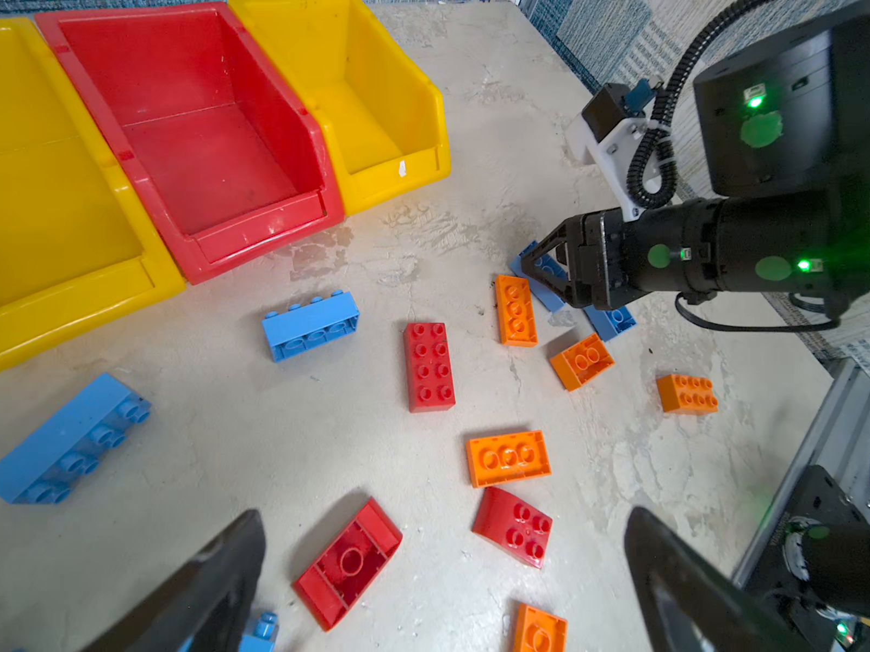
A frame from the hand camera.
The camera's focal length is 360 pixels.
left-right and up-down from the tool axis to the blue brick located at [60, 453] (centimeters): 19.7 left and 5.5 down
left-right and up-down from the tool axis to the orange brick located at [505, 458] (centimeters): 4.6 right and 13.0 down
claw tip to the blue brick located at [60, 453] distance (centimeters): 21.8
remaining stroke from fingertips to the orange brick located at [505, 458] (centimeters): 14.2
